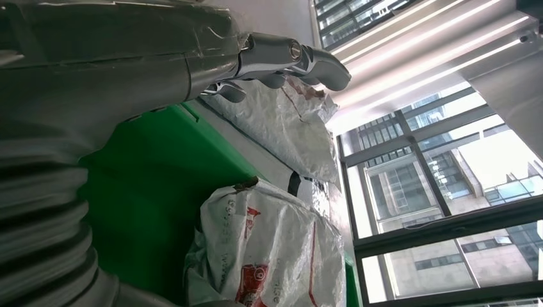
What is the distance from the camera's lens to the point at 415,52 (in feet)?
11.552

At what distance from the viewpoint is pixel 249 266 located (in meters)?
0.208

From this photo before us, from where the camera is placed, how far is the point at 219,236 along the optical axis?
20.4 centimetres

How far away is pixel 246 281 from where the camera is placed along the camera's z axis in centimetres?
20.1

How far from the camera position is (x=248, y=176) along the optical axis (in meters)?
0.246

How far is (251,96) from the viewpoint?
38.4 centimetres
